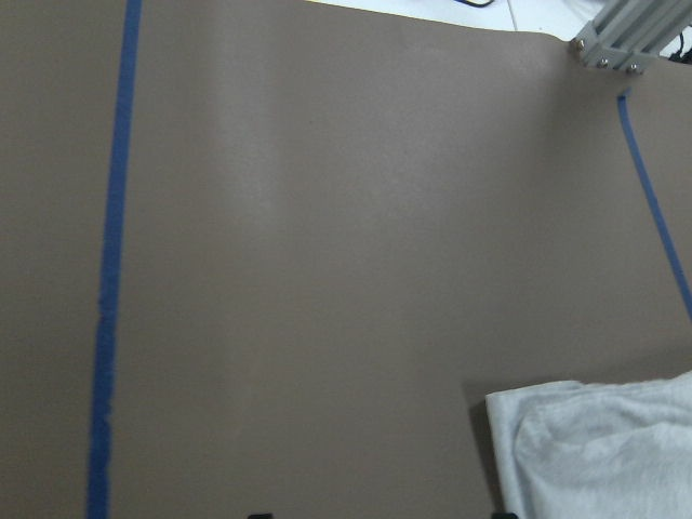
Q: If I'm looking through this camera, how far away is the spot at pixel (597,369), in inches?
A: Roughly 13.1 in from the viewpoint.
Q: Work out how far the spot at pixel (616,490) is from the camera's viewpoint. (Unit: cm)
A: Roughly 30.4 cm.
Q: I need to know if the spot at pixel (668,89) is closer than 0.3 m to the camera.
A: no
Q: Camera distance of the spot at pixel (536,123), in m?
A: It's roughly 0.408 m from the lens.
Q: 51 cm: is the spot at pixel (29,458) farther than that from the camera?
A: no
